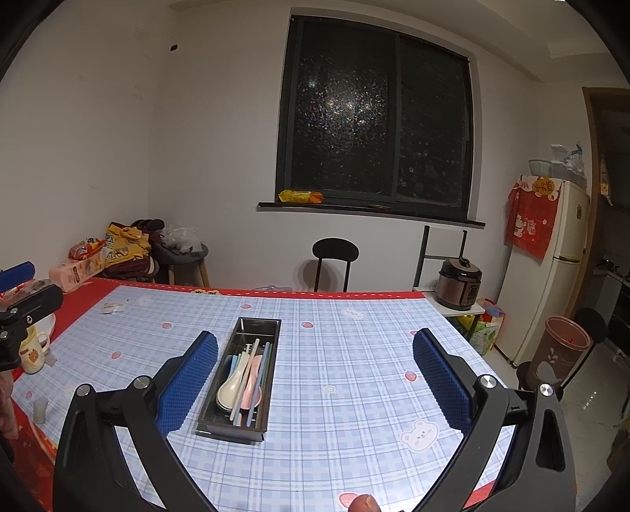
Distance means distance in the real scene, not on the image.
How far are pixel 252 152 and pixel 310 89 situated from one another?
0.558 meters

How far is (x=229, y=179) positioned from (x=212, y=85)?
2.120 feet

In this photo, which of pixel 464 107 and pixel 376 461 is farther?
pixel 464 107

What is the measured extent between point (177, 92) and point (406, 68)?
155.1 centimetres

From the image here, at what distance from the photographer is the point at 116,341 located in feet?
1.320

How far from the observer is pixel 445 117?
1.343m

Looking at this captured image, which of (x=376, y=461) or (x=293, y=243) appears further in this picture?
(x=293, y=243)

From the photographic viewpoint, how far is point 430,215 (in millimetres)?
1437

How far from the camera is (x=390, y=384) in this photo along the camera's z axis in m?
0.390

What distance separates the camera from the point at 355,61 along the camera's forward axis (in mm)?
1180

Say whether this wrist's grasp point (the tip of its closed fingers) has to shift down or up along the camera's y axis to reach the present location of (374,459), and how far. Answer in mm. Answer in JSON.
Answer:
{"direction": "down", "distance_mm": 235}

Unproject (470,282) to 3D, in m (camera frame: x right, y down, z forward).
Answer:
(0.888, 0.114, 1.162)

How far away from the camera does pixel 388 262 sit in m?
1.516

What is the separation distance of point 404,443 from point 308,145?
4.864 ft

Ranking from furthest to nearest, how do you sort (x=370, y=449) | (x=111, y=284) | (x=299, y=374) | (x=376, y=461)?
(x=111, y=284), (x=299, y=374), (x=370, y=449), (x=376, y=461)

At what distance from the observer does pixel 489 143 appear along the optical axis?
127.8cm

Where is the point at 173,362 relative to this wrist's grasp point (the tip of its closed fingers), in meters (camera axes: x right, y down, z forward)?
(-0.055, 0.002, -0.053)

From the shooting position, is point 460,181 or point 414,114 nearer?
point 414,114

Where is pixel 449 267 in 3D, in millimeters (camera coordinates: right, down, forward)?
(796, 33, 1264)

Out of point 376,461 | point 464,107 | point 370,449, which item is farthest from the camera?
point 464,107

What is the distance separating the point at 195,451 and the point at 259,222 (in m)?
1.267

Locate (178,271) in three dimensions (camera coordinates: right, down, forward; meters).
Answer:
(-0.805, 0.057, 1.291)

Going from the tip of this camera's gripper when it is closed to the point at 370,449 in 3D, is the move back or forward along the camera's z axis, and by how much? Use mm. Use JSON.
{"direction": "forward", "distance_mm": 132}

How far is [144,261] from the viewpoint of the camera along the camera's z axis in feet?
2.900

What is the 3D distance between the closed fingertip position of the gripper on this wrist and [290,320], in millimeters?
480

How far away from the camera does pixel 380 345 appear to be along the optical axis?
505 mm

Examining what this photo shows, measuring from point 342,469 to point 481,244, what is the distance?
6.027ft
